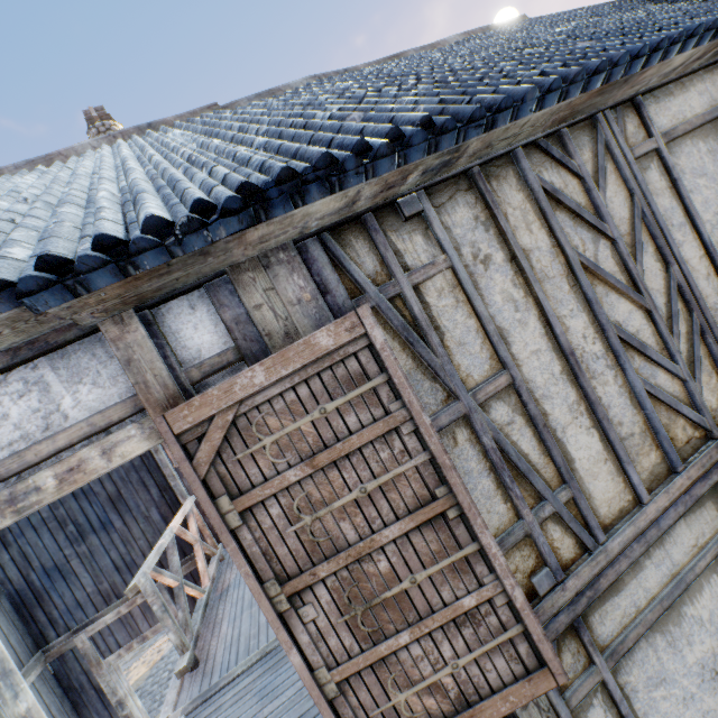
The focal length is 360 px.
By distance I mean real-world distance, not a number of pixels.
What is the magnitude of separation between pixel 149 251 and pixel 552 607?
3.02 meters

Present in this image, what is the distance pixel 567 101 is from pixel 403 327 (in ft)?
5.42

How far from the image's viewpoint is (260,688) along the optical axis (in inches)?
121

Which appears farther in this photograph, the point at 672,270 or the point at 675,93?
the point at 675,93

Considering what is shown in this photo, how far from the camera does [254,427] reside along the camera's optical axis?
5.83 ft

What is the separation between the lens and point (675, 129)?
3.05m

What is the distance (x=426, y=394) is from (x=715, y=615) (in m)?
2.85

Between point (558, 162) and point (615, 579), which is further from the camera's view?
point (558, 162)

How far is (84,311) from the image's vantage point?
1521 millimetres

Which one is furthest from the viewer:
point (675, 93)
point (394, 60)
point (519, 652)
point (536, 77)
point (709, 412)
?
point (394, 60)

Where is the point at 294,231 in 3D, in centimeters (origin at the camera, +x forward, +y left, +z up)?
(188, 34, 67)

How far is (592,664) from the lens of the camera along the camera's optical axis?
7.84 feet

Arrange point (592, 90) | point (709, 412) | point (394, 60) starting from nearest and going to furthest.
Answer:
point (592, 90), point (709, 412), point (394, 60)

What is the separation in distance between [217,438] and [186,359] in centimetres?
48

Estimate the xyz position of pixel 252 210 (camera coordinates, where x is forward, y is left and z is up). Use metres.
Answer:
(1.49, 0.44, 0.62)

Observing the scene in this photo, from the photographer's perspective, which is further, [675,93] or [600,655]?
[675,93]

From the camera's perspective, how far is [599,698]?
7.83 feet

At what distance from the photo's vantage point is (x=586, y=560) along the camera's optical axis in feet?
7.92

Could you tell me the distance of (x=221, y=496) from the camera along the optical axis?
5.85 ft

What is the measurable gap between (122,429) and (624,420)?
10.7 feet

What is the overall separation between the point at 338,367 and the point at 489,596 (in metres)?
1.40

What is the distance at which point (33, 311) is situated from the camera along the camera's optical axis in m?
1.31

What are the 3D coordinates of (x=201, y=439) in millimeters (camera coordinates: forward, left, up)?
(1771, 778, -396)
